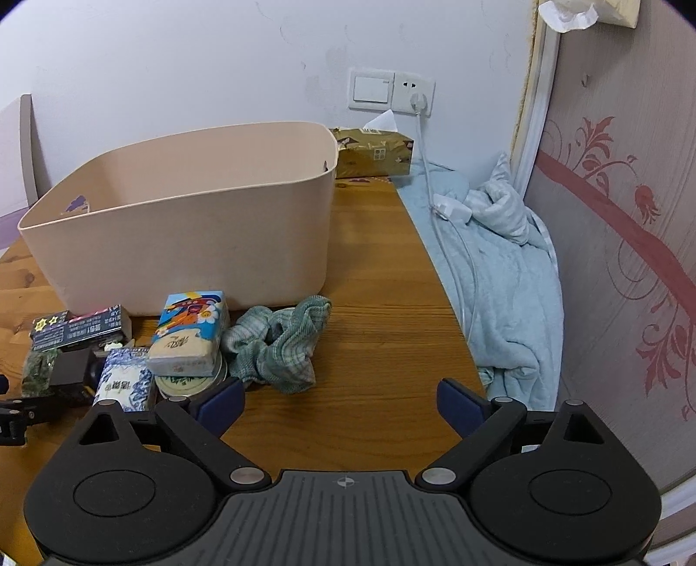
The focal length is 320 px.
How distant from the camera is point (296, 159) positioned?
1.157ft

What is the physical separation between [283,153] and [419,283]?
0.218 meters

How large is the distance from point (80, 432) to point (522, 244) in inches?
23.60

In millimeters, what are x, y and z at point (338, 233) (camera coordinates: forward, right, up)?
(370, -9, 84)

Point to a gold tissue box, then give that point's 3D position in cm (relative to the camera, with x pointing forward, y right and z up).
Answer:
(374, 152), at (47.2, 4.5, 24.3)

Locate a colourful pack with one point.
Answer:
[192, 332]

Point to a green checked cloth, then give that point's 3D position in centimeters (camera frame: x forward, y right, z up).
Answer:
(279, 344), at (19.2, -4.1, -2.3)

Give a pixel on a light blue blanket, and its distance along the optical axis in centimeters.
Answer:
(500, 269), 45.6 centimeters

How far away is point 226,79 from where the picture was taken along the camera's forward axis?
1.623 ft

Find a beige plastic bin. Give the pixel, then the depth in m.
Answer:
(187,244), 0.201 m

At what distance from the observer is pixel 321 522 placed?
45mm

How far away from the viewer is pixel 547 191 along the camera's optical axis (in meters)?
0.573

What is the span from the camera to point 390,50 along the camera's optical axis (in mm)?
484

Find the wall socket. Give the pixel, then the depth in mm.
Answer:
[418, 96], 550 mm

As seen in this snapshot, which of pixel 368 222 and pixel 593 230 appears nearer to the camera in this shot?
pixel 368 222

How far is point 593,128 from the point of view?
397 mm

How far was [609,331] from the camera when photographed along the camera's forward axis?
1.404ft

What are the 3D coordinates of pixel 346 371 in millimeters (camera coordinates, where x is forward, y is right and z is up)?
(234, 0, -47)

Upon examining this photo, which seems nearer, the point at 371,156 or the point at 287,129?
the point at 287,129

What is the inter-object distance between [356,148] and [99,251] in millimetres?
390

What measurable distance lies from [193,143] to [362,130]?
27.6 centimetres

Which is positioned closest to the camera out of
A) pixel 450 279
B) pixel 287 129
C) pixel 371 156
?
pixel 287 129

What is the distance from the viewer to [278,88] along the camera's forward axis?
52.5 cm
